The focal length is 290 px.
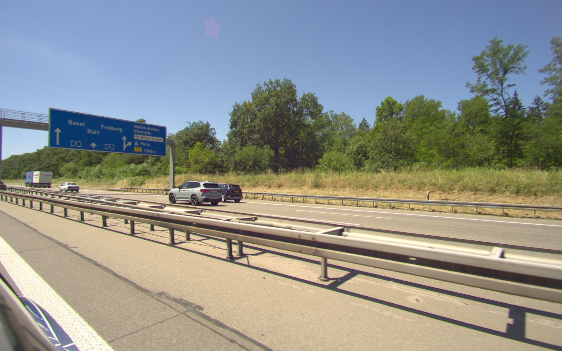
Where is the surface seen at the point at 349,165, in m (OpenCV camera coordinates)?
(7.85, -0.96, 31.25)

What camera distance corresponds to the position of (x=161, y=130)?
4421 centimetres

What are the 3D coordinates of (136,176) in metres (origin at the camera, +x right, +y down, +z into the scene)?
(-30.74, 0.38, 63.96)

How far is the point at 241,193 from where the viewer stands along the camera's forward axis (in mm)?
17859

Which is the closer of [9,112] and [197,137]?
[9,112]

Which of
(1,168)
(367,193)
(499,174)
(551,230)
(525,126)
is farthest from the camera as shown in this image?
(1,168)

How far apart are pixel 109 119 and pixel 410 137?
3905 centimetres

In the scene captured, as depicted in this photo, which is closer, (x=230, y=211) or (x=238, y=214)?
(x=238, y=214)

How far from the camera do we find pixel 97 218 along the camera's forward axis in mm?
11362

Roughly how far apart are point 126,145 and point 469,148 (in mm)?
43283

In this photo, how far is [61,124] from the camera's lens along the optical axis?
113 feet

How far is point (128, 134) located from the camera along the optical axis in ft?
133

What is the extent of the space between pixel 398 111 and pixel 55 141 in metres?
52.3

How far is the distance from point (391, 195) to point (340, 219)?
39.8 ft

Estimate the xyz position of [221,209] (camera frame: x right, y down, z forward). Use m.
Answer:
(-3.30, 2.03, 17.59)

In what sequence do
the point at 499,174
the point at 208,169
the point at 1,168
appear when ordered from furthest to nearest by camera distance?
the point at 208,169 > the point at 1,168 > the point at 499,174

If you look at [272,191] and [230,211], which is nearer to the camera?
[230,211]

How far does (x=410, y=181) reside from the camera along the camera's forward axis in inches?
945

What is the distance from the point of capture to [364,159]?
38.9m

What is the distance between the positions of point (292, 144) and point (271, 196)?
27389mm

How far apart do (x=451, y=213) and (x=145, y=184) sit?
166ft

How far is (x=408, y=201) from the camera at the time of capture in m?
20.4

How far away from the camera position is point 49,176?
7025cm
